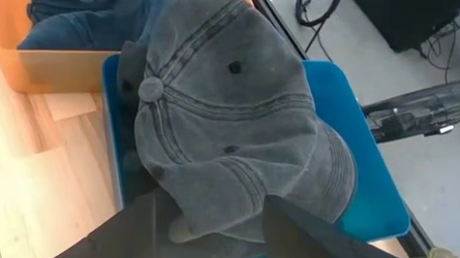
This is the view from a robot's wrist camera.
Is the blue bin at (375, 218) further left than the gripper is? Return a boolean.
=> false
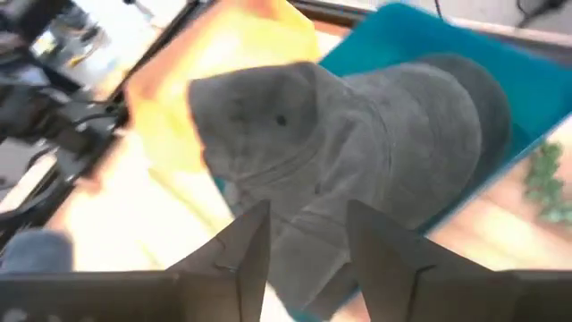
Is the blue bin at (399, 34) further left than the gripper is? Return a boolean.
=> false
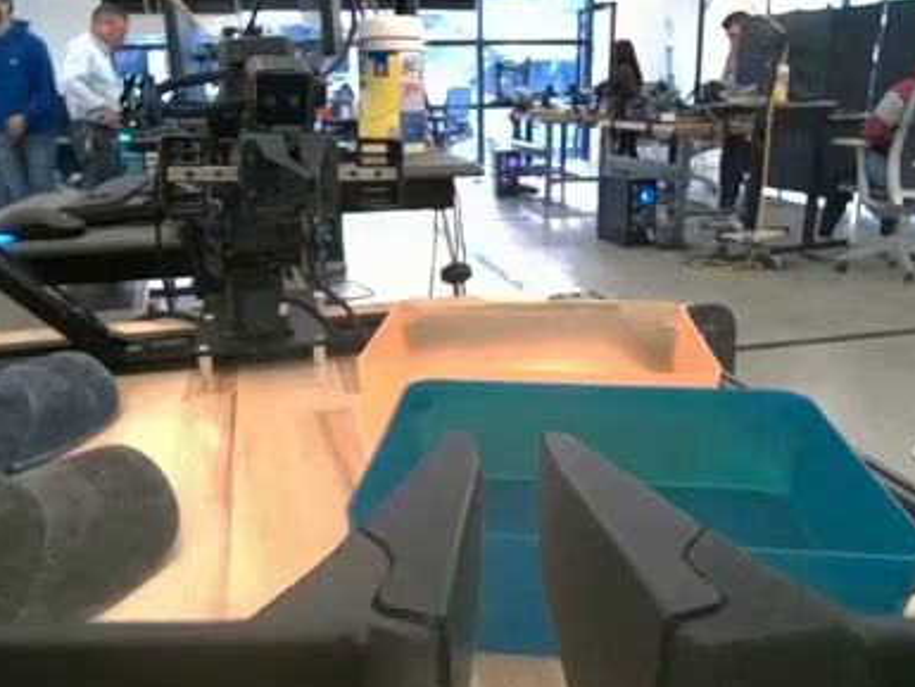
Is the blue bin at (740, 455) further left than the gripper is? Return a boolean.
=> false
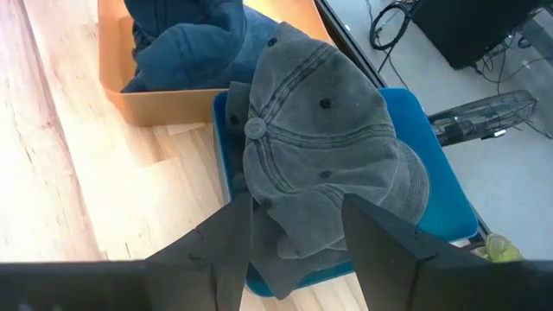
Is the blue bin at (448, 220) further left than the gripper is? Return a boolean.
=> false
